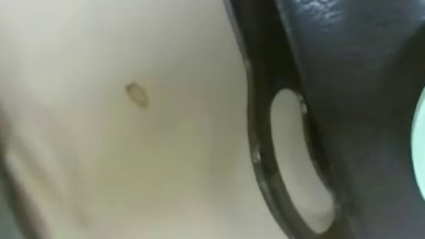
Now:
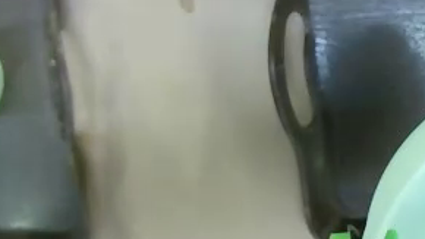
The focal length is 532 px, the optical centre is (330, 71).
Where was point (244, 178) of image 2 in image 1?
out of view
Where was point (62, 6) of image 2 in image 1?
out of view
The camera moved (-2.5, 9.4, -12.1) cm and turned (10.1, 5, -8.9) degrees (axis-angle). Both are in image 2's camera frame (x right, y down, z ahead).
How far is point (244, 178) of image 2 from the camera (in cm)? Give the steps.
Match in image 1: out of view, so can't triangulate
Estimated depth ≈ 41.1 cm
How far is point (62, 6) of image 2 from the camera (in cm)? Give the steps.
Match in image 1: out of view, so can't triangulate
Estimated depth ≈ 37.2 cm
